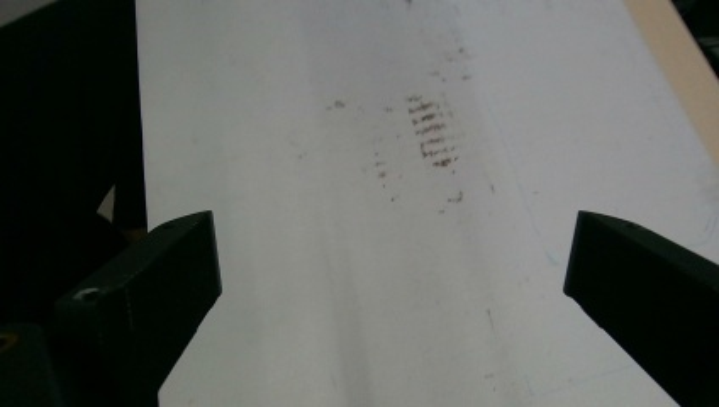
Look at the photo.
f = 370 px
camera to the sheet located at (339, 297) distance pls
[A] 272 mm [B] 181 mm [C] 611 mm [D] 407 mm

A

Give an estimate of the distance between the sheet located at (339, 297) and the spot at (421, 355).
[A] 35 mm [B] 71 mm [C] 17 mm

B

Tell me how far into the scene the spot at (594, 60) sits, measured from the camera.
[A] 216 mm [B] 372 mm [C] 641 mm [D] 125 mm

B

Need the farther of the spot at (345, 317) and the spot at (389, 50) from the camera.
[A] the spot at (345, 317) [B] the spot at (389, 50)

B

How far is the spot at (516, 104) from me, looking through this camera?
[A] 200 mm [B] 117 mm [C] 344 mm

C

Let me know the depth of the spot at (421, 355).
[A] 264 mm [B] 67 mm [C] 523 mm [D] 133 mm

A

